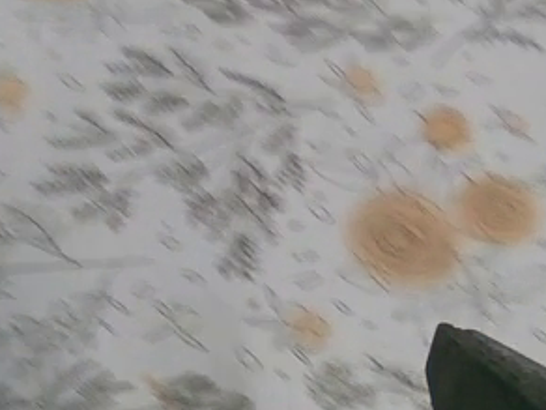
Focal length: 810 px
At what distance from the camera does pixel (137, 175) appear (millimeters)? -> 290 millimeters.
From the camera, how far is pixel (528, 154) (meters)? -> 0.325 meters.
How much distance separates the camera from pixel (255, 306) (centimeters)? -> 27.3 centimeters.
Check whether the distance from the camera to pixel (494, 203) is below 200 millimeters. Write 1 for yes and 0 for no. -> 0
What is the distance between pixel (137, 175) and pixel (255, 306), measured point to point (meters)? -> 0.064 meters.
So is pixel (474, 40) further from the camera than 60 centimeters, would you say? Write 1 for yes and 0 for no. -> 0
